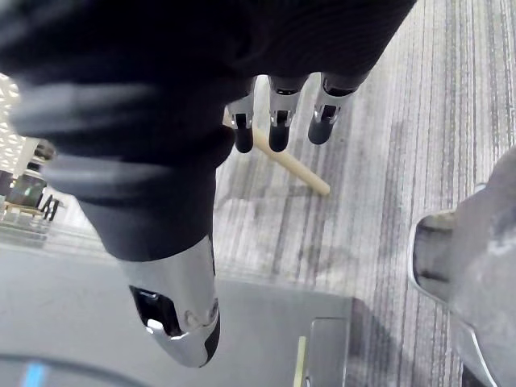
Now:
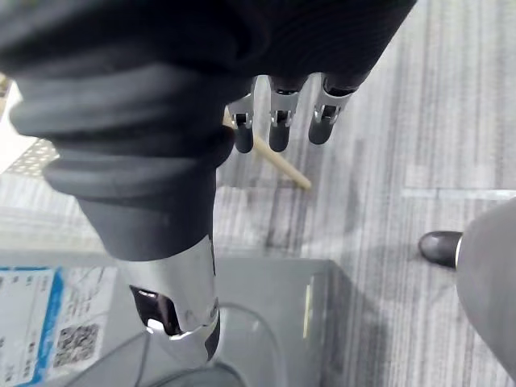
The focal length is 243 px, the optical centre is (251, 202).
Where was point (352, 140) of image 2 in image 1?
[388, 125]
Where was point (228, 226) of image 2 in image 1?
[232, 245]
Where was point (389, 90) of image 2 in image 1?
[438, 53]
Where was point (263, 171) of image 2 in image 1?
[273, 178]
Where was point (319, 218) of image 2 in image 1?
[341, 234]
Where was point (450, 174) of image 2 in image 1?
out of view
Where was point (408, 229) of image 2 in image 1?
hidden
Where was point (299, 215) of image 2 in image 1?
[314, 231]
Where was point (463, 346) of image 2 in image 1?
out of view
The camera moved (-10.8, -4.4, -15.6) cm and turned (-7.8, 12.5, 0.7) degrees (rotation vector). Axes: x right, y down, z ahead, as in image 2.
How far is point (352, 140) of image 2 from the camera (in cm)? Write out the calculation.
In image 1: (388, 125)
Lens distortion: small
Corrected for the turn = (388, 125) rotated by (7.8, -12.5, -0.7) degrees = (329, 95)
Parallax in y = 95 - 140 = -45 px
Pixels from centre = 95 - 202 = -107 px
Depth = (focal length * move down - pixels from centre * move ahead) / parallax = (243 * (-4.4) - (-107) * (-15.6)) / (-45) = (-1069.2 - 1669.2) / (-45) = -2738.4 / (-45) = 60.9 cm
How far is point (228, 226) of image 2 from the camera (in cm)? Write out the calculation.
In image 1: (232, 245)
Lens distortion: small
Corrected for the turn = (232, 245) rotated by (7.8, -12.5, -0.7) degrees = (178, 213)
Parallax in x = 178 - 228 = -50 px
Pixels from centre = 178 - 251 = -73 px
Depth = (focal length * move right - pixels from centre * move ahead) / parallax = (243 * (-10.8) - (-73) * (-15.6)) / (-50) = (-2624.4 - 1138.8) / (-50) = -3763.2 / (-50) = 75.3 cm
